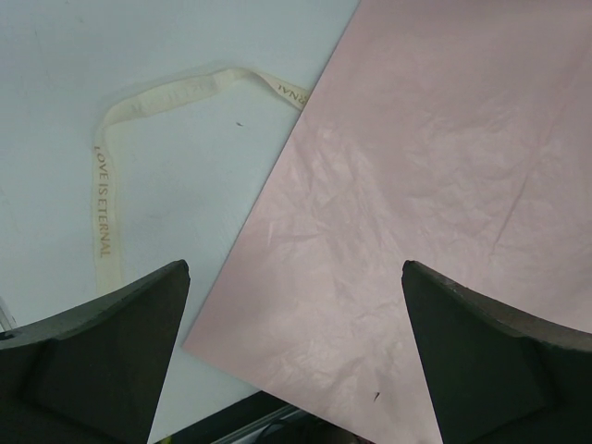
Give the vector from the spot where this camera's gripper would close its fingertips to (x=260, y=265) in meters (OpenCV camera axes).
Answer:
(-0.039, 0.022, 0.237)

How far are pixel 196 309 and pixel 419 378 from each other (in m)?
0.26

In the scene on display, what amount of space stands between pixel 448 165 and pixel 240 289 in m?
0.27

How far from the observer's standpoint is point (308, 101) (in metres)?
0.38

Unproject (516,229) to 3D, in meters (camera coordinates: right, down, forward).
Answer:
(0.254, 0.002, 0.419)

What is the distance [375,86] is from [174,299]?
0.34m

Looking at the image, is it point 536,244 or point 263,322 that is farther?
point 536,244

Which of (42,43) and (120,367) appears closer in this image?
(120,367)

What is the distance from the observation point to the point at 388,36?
0.39m

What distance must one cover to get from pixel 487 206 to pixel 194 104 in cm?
34.3

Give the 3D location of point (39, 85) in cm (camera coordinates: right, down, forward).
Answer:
(-25.6, -14.0, 35.4)

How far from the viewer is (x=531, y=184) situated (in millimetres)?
419

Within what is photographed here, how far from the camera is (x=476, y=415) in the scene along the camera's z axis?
0.09 metres

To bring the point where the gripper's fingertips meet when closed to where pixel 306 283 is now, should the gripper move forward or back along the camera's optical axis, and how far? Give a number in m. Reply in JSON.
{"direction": "forward", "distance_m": 0.243}

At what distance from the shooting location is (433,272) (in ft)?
0.42

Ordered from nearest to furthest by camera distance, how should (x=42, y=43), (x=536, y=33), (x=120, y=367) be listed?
(x=120, y=367) → (x=42, y=43) → (x=536, y=33)

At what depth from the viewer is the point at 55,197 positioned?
362 millimetres

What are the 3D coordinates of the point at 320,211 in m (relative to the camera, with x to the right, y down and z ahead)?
(0.024, -0.018, 0.392)

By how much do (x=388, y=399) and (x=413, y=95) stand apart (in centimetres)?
34.0

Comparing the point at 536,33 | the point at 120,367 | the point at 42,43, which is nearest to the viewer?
the point at 120,367

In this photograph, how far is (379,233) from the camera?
0.40 m

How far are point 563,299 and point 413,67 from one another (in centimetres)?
32.4

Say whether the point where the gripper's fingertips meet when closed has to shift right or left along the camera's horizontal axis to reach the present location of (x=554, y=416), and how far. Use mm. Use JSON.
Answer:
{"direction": "right", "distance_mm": 47}

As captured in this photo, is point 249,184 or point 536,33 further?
point 536,33

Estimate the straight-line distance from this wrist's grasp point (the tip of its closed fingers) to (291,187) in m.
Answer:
0.25

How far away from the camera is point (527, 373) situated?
0.224ft

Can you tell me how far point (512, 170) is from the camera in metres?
0.41
